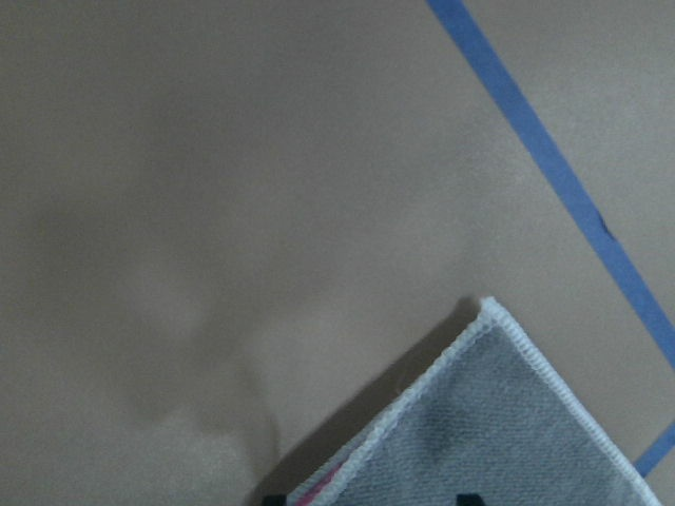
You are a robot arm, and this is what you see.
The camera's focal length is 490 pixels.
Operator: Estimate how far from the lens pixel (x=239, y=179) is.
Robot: 15.1 centimetres
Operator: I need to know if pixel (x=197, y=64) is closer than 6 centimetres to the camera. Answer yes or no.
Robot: no
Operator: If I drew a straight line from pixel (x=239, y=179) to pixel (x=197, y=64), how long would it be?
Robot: 3.5 centimetres
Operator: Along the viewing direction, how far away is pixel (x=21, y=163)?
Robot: 13.6 centimetres
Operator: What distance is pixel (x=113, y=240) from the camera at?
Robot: 14.5 centimetres
